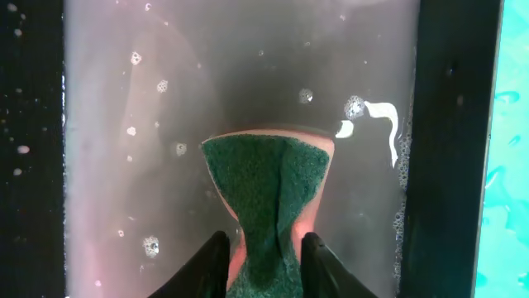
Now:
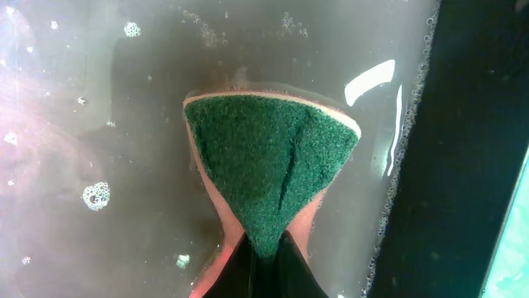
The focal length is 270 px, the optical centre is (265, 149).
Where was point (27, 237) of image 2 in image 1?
[113, 263]
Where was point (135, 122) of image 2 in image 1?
[181, 168]
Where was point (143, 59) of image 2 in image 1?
[182, 122]
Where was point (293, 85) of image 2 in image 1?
[292, 124]
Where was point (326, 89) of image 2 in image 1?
[319, 124]
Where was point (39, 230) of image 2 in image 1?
[120, 257]
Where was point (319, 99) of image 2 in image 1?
[314, 132]
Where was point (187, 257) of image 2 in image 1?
hidden
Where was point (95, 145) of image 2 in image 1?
[155, 188]
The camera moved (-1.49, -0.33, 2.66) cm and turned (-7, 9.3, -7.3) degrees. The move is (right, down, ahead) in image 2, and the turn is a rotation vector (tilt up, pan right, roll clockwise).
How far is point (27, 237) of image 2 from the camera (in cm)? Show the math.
Same point in image 1: (113, 263)
Lens distortion: small
With the camera's turn undone = (113, 263) rotated by (7, -9.3, 7.3) degrees = (44, 212)
Parallax in y = 212 - 237 = -25 px
Pixels from centre = 212 - 149 = 63 px
Depth = (focal length · move down - pixels from centre · move ahead) / parallax = (270 · (-0.33) - 63 · 2.66) / (-25) = (-89.1 - 167.58) / (-25) = -256.68 / (-25) = 10.3 cm
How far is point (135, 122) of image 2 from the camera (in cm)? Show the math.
Same point in image 1: (181, 168)
Lens distortion: small
With the camera's turn undone = (181, 168) rotated by (7, -9.3, 7.3) degrees = (130, 121)
Parallax in x = 130 - 135 = -5 px, too small to triangulate
Depth by eye ≈ 9.8 cm
